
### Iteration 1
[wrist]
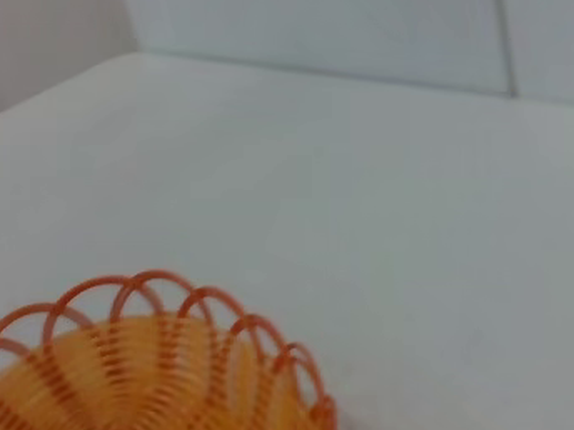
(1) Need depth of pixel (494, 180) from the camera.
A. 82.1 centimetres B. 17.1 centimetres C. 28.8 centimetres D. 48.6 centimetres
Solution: D. 48.6 centimetres

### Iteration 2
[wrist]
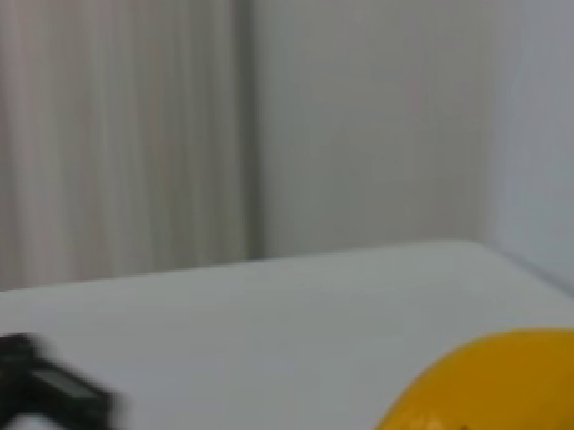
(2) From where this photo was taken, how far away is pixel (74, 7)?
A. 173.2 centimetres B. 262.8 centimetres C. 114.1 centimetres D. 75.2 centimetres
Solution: A. 173.2 centimetres
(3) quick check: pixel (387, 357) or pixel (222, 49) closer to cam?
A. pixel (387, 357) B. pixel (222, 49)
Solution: A. pixel (387, 357)
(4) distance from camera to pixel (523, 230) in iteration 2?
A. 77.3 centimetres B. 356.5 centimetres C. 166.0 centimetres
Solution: A. 77.3 centimetres
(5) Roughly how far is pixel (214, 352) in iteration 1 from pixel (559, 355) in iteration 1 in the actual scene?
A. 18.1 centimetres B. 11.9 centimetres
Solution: B. 11.9 centimetres
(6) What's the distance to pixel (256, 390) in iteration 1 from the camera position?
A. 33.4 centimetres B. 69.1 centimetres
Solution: A. 33.4 centimetres
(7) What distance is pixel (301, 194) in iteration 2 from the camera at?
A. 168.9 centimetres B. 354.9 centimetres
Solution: A. 168.9 centimetres
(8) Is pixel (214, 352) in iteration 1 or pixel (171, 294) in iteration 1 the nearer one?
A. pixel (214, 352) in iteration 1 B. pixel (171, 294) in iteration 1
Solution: A. pixel (214, 352) in iteration 1
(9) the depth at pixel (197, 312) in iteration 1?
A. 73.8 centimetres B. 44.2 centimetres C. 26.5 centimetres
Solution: B. 44.2 centimetres
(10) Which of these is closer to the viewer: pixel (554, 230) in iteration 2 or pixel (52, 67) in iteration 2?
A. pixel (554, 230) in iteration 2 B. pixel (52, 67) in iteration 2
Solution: A. pixel (554, 230) in iteration 2
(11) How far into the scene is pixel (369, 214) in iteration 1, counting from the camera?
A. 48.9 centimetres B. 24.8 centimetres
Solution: A. 48.9 centimetres
